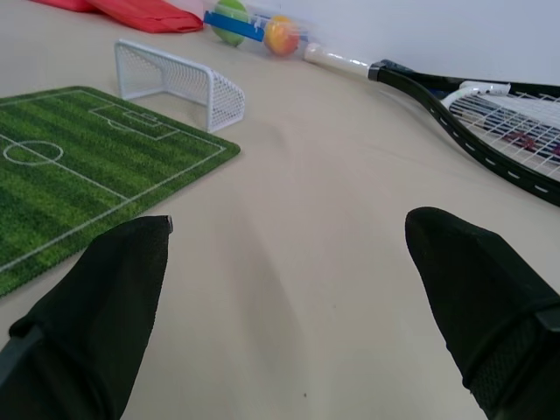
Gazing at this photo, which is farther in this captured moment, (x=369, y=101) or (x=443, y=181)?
(x=369, y=101)

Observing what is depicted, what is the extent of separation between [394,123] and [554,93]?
0.774ft

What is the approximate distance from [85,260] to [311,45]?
26.01 inches

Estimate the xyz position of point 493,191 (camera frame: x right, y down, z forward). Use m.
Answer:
(0.197, -0.015, 0.306)

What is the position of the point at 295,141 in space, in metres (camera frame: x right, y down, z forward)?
(0.020, -0.064, 0.331)

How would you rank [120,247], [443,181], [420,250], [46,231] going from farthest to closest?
1. [443,181]
2. [46,231]
3. [420,250]
4. [120,247]

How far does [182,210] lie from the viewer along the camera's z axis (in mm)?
218

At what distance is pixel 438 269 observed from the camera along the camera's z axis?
0.276 ft

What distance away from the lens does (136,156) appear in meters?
0.247

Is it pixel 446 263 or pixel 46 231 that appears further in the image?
pixel 46 231

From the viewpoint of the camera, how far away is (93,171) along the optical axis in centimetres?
22.2

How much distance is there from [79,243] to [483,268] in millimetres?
171

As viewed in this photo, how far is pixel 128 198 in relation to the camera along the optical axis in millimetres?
205

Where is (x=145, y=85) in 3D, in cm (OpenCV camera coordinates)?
(-13.3, -12.8, 35.5)

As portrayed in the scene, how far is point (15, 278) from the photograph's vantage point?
0.145 metres

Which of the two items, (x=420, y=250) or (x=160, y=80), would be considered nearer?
(x=420, y=250)

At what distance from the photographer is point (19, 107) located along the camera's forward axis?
0.275 metres

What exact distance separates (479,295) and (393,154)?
0.290 meters

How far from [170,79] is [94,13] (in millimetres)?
457

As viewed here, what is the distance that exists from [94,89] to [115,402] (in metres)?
0.338

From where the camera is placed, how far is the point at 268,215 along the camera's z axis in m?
0.229

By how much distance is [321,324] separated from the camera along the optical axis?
0.164 m

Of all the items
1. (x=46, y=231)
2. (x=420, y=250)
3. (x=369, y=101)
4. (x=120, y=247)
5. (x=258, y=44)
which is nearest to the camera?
(x=120, y=247)
